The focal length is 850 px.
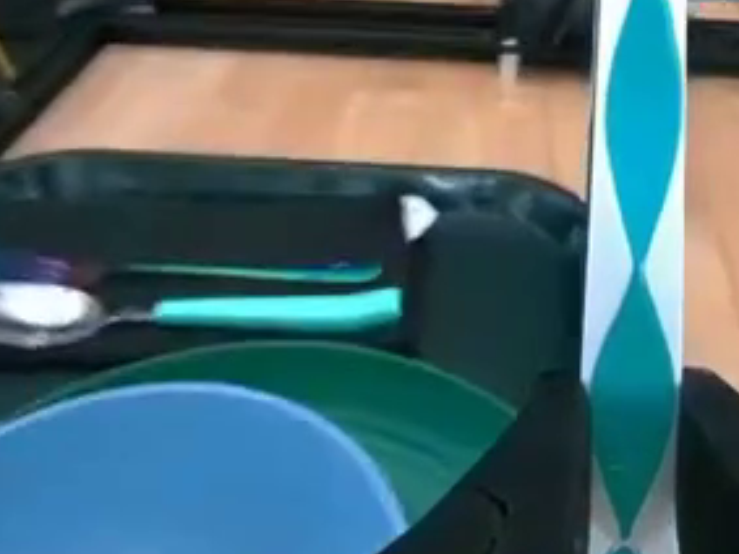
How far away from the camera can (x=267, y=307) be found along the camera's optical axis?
42.2 cm

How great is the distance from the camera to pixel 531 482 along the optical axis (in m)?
0.074

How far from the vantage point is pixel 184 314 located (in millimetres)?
423

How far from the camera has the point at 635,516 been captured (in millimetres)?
95

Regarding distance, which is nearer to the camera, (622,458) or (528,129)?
(622,458)

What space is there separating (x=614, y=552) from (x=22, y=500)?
22.0cm

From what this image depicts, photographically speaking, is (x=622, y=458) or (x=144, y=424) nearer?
(x=622, y=458)

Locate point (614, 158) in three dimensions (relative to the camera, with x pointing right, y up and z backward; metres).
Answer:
(0.029, 0.014, -0.097)

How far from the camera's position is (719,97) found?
60.5cm

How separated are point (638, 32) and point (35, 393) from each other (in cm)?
35.9

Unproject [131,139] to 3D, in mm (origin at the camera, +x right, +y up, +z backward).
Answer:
(-148, 89, -586)

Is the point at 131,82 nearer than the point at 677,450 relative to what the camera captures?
No

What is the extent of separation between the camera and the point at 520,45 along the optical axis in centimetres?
64.1

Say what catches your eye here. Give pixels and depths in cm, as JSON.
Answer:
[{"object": "teal handle", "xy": [283, 312], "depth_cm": 41.8}, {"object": "teal-and-white striped straw", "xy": [635, 186], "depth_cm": 9.6}]

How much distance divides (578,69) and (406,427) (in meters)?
0.407

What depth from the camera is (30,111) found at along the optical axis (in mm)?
600

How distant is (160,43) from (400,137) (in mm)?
233

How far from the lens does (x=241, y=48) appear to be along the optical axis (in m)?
0.690
